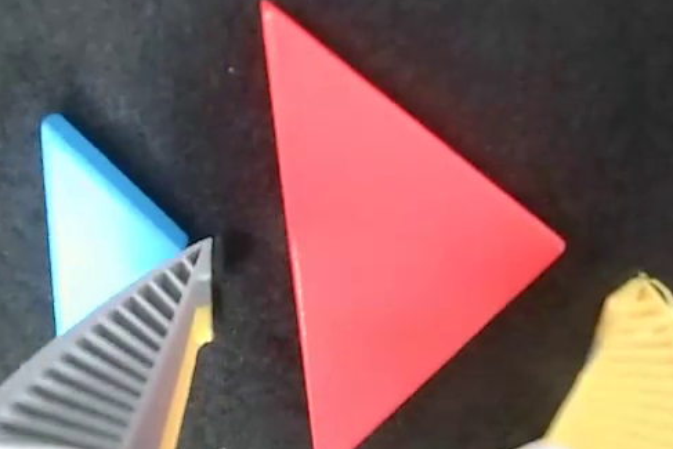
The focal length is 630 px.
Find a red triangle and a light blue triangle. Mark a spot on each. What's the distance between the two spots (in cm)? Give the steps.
Red triangle: pixel (387, 239), depth ≈ 11.4 cm
Light blue triangle: pixel (98, 227), depth ≈ 11.5 cm
Gap across the image ≈ 5.3 cm
Depth gap = 11.5 - 11.4 = 0.1 cm
Total distance = √(gap across the image² + depth gap²) = √(5.3² + 0.1²) = 5.3 cm
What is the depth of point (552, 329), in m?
0.13
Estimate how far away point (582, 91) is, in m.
0.11
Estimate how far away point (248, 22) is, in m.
0.11
